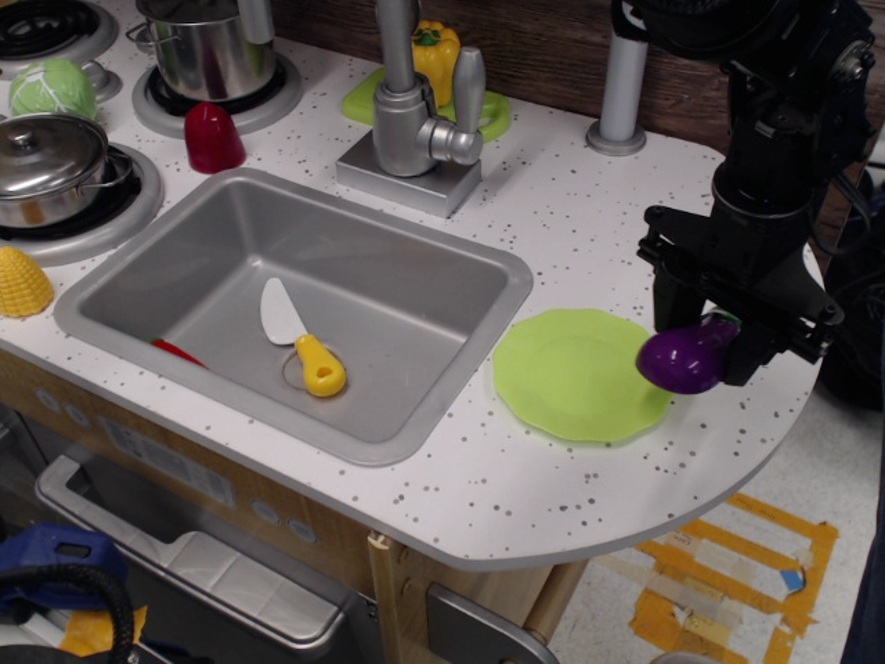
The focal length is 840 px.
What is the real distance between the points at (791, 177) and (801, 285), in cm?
6.1
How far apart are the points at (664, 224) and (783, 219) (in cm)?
7.0
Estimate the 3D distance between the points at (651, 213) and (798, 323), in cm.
8.6
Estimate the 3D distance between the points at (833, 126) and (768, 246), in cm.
6.3
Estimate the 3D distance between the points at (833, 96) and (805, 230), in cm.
9.9
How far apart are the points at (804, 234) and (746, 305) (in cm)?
4.1
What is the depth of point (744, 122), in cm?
33.4
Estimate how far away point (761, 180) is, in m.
0.341
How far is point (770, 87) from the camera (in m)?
0.351
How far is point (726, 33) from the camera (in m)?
0.245
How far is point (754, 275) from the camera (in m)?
0.373
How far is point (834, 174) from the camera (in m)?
0.340
